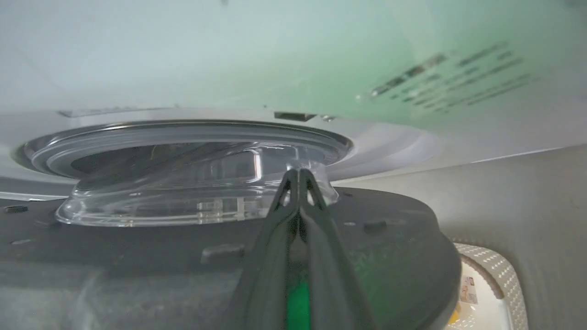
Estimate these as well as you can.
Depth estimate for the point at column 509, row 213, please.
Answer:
39.1 cm
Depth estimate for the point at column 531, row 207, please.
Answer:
36.6 cm
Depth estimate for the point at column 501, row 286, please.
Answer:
29.2 cm
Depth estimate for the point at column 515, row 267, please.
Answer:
38.0 cm
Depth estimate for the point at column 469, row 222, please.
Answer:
44.5 cm
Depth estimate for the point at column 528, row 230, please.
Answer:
36.9 cm
